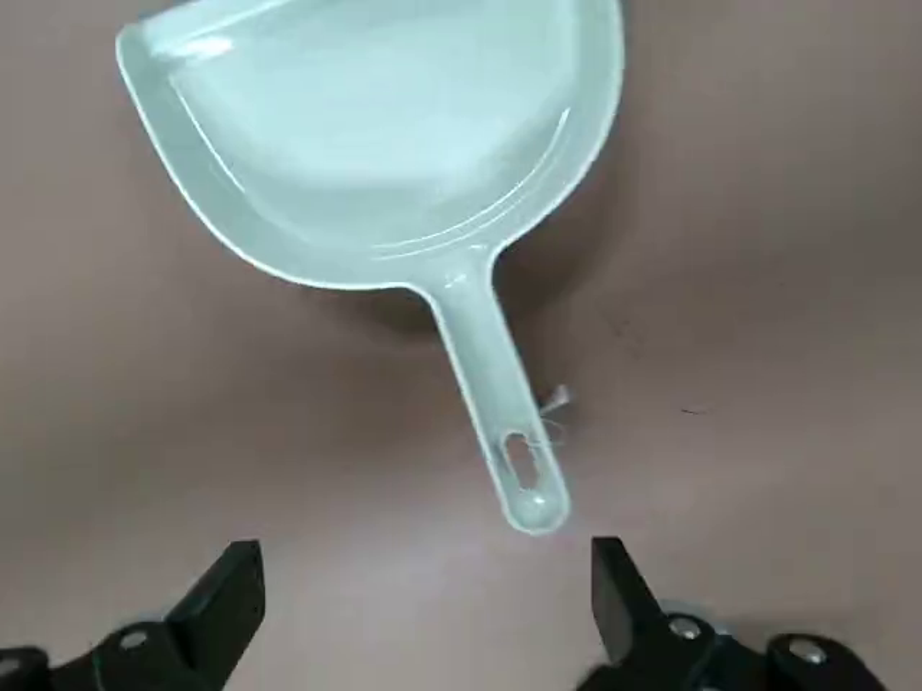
Q: Along its longest axis, how long is the handle located at column 463, row 298? Round it. Reply in plain English.
A: Around 13 centimetres, longest side.
Q: For the handle located at column 463, row 298, is its width over 5 centimetres?
A: No
Q: The handle located at column 463, row 298 is how far from the camera? Round it. Reply in plain English.
A: The camera is 25 centimetres from the handle located at column 463, row 298.
